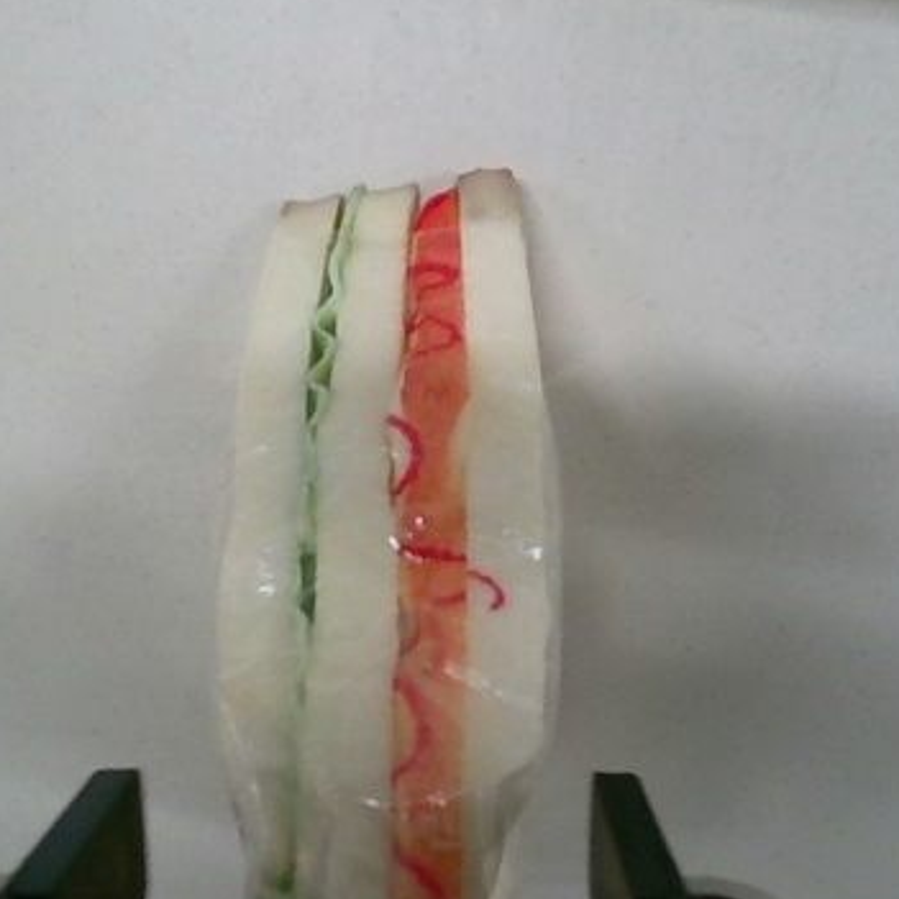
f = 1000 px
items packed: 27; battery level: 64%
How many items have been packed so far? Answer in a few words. 27 items
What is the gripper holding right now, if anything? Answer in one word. Nothing
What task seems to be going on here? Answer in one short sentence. The gripper seems to be lining up to pick up a wrapped sandwich.
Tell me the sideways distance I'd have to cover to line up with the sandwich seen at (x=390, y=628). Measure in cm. Right 0.4 centimetres
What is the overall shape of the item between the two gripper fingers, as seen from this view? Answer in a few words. Long and narrow, with slightly bulging sides
